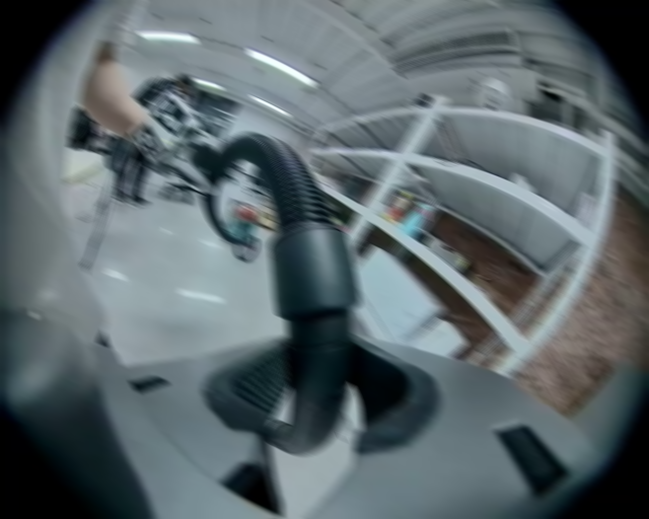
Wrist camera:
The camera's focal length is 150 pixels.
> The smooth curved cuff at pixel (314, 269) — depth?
8.8 cm.
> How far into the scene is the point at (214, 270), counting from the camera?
119.4 cm.
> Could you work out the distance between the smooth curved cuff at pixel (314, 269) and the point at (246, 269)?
154.9 cm.
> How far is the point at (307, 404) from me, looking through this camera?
8.7 cm.
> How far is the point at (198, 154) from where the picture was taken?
20.7 cm.
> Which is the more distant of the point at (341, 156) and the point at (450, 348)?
The point at (341, 156).
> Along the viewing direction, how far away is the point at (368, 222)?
89.0 cm.
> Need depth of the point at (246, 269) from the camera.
144.2 cm.
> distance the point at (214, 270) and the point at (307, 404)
145.6 cm.
